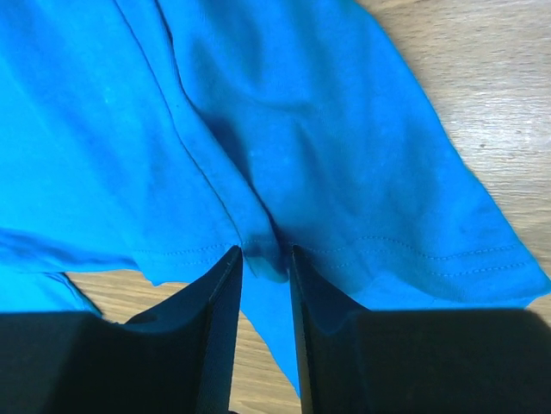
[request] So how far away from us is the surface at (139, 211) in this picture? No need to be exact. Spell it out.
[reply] Sixteen centimetres
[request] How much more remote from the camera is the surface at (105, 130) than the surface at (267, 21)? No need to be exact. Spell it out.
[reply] Three centimetres
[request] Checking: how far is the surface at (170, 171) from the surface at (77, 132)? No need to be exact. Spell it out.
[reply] Four centimetres
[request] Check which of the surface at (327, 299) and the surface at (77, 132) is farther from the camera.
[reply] The surface at (77, 132)
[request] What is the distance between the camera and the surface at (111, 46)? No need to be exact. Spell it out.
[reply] Twelve centimetres
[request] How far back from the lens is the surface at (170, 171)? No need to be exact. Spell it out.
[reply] Fourteen centimetres
